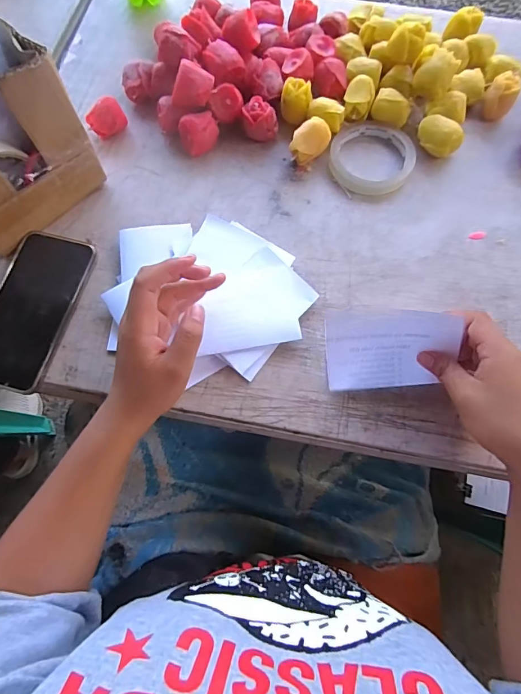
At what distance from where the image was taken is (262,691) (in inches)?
8.80

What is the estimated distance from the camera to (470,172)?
45.3 cm

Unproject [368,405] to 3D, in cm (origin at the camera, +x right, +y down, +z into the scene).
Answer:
(9.7, 5.2, 37.2)

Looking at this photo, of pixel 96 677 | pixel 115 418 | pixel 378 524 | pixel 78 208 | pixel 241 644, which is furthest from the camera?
pixel 378 524

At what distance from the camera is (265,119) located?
1.434 ft

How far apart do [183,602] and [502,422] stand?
0.257 metres

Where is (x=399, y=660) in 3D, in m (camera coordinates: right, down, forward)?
(0.083, 0.188, 0.252)

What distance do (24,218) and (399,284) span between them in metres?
0.380

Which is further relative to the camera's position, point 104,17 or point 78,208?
point 104,17

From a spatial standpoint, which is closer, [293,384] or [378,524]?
[293,384]

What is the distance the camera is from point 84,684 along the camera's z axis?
21.8 cm

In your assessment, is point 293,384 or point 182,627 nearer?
point 182,627

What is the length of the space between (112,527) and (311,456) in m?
0.252

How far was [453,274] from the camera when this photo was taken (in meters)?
0.410

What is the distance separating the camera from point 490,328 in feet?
1.024

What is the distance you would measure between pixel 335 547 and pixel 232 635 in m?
0.240

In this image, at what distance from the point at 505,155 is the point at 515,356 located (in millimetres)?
290

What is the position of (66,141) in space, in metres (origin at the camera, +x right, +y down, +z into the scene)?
(-0.184, -0.194, 0.379)

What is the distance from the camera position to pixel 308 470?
1.727 feet

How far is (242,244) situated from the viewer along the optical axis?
0.398 m

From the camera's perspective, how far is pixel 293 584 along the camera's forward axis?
1.059 ft

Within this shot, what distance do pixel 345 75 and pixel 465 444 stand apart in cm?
41.2

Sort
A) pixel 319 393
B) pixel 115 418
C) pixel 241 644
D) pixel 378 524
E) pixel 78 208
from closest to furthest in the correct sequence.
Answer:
pixel 241 644
pixel 115 418
pixel 319 393
pixel 78 208
pixel 378 524
